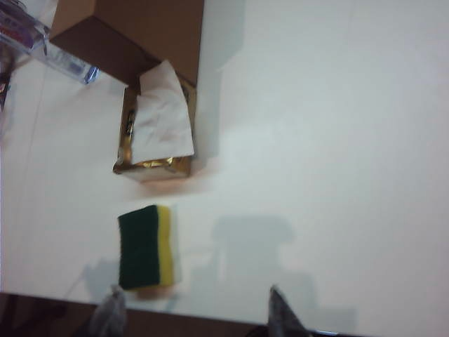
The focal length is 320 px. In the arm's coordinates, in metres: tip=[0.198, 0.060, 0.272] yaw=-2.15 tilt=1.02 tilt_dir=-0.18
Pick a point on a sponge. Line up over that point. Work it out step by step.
Sponge: at (146, 246)
Going straight down, the gripper lands at: (366, 291)
Gap right in the picture ≈ -0.255 m
Gap up in the picture ≈ 0.046 m
Picture right, in the arm's axes = (cos(yaw), sin(yaw)) = (cos(-2.15), sin(-2.15)) = (-0.547, -0.837)
Picture up, in the arm's axes = (-sin(yaw), cos(yaw)) = (0.837, -0.547)
Move = gap right · picture right + gap up · picture up = -0.255 · (-0.547, -0.837) + 0.046 · (0.837, -0.547) = (0.178, 0.188) m
New position = tip + move = (0.198, 0.060) + (0.178, 0.188) = (0.376, 0.248) m
Distance to move = √(0.178² + 0.188²) = 0.259 m
Lined up to begin with (within 0.02 m)? 0.259 ≥ 0.02, so no
